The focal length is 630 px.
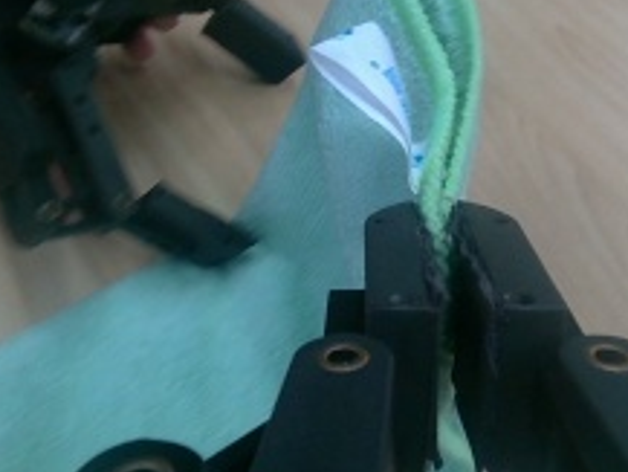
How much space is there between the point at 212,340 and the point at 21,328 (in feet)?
0.226

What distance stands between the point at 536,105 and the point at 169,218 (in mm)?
164

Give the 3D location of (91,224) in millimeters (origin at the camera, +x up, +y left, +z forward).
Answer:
(4, 69, 204)

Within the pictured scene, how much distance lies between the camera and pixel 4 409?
0.703ft

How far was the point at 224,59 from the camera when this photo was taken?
29.6 cm

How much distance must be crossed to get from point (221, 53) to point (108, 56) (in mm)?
53

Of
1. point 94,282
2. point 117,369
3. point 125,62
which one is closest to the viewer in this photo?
point 117,369

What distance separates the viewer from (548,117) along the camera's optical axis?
264 millimetres

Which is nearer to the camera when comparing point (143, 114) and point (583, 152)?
point (583, 152)

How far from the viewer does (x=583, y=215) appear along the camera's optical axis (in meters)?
0.236

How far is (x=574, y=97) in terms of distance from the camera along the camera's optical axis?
0.882ft

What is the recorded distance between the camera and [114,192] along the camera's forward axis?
197 mm

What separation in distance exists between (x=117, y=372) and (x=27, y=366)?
31mm

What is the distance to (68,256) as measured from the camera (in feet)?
0.804

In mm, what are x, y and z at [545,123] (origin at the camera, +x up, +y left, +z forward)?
(49, -100, 262)

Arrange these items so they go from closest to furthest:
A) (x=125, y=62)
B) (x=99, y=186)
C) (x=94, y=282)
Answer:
(x=99, y=186) < (x=94, y=282) < (x=125, y=62)

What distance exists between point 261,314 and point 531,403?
0.151 metres

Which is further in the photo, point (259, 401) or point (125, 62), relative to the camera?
point (125, 62)

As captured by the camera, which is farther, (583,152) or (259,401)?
(583,152)

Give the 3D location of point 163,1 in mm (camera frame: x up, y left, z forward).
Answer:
(84, 53, 229)

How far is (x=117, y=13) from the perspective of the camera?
0.713ft

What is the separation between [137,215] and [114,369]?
52 mm

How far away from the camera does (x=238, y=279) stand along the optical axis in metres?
0.226
